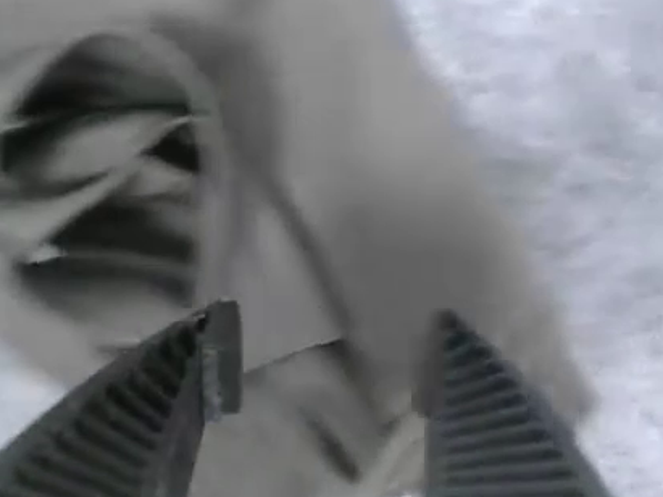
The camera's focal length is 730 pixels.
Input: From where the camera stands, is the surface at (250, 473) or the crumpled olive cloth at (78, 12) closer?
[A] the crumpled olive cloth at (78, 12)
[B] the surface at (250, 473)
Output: A
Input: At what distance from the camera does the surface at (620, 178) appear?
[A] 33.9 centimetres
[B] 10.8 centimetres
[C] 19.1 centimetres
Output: C
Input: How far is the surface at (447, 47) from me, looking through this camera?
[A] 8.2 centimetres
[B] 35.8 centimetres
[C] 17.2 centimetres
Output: C
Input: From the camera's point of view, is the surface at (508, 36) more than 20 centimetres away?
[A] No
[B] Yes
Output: A
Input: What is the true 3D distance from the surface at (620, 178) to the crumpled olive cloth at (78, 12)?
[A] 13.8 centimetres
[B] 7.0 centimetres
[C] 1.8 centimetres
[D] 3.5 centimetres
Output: A
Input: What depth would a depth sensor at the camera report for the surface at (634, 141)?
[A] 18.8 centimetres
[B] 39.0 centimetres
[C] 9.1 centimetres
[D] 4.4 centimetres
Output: A
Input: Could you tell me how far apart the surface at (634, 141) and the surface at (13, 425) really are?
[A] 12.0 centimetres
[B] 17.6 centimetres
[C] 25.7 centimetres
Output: B
